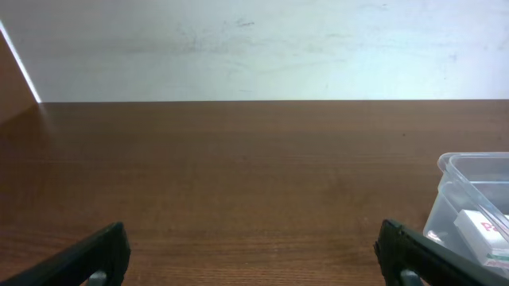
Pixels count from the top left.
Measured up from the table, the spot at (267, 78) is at 5.4 centimeters.
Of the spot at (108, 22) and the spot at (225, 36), the spot at (108, 22) is higher.
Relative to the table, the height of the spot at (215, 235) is 0.0 centimeters.
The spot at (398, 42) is 13.1 centimeters above the table.
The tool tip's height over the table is 16.4 centimeters.
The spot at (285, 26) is 16.4 centimeters above the table.
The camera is 24.3 centimeters above the table.
